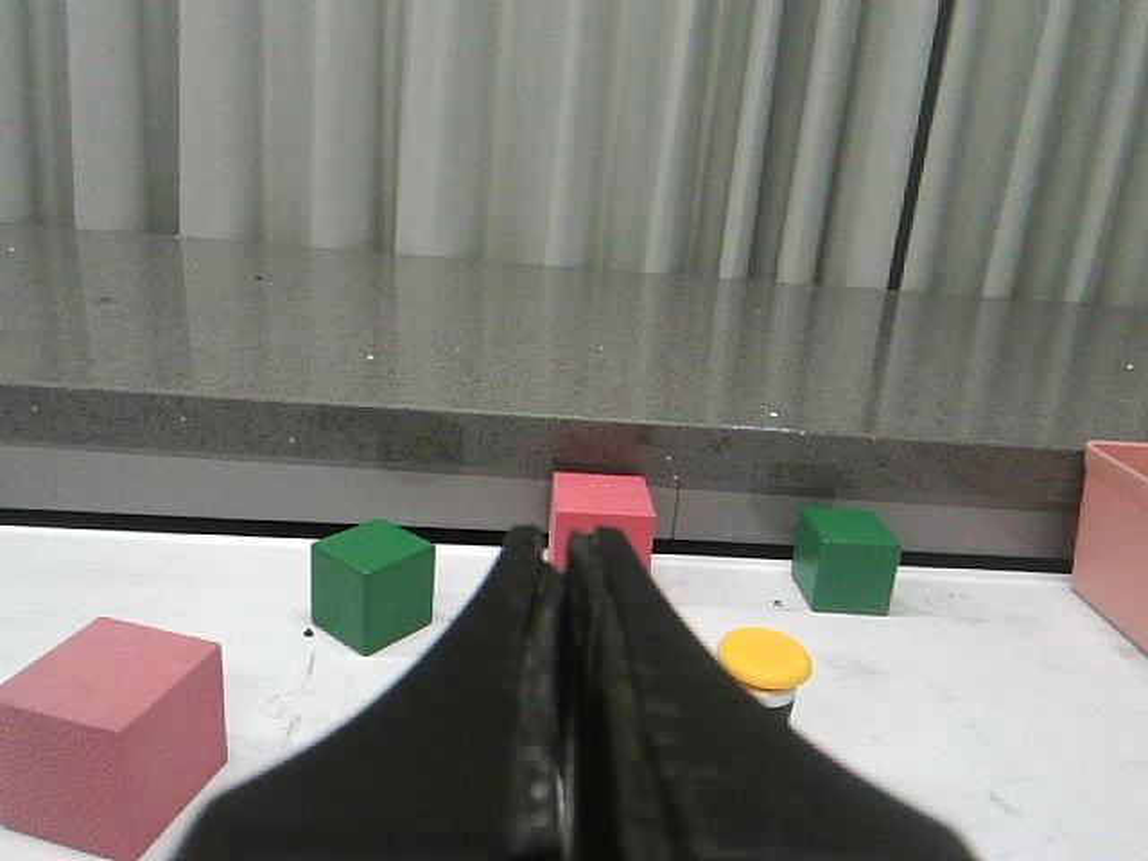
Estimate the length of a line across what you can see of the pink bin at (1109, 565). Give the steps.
Real size ≈ 11.2 cm
Edges: (1110, 442), (1110, 619)
Apparent size = 619 - 442 = 177 px
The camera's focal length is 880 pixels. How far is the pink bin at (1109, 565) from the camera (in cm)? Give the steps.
Depth = focal length × real size / apparent size = 880 × 11.2 / 177 = 55.7 cm
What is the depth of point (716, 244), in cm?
119.7
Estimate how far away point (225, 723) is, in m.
0.377
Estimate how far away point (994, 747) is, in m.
0.433
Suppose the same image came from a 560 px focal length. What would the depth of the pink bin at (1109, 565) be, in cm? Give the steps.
Depth = focal length × real size / apparent size = 560 × 11.2 / 177 = 35.4 cm
